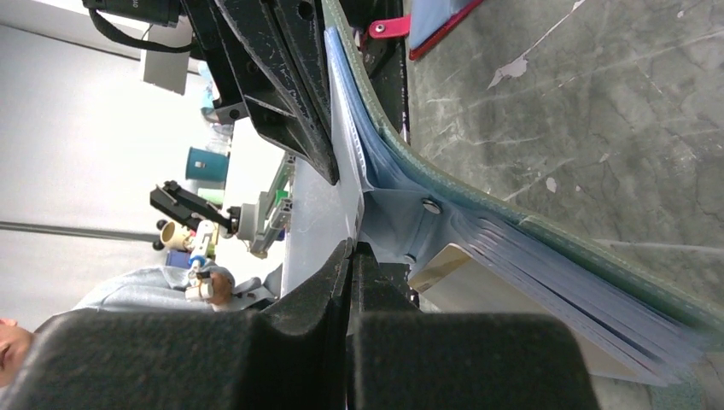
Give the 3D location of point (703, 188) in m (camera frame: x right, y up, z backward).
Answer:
(0.115, 0.005, -0.126)

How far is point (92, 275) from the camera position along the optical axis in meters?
2.316

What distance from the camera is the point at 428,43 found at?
1.061ft

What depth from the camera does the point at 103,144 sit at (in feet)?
8.196

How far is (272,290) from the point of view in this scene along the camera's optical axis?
1203 millimetres

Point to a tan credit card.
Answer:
[444, 262]

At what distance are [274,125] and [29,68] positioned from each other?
3210 millimetres

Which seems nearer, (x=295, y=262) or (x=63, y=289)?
(x=295, y=262)

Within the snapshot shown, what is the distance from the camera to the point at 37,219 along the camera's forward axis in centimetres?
225.8

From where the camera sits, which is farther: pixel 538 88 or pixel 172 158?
pixel 172 158

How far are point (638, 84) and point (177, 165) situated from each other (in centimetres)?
295.4

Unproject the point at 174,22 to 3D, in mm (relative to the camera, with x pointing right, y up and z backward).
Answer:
(-124, 115, -234)

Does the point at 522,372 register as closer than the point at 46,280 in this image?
Yes

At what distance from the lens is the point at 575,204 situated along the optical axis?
0.560 ft

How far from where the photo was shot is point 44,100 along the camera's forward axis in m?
2.410

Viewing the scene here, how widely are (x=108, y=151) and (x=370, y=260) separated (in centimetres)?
299.3

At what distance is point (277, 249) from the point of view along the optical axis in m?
1.103

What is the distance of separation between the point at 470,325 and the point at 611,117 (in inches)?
6.61
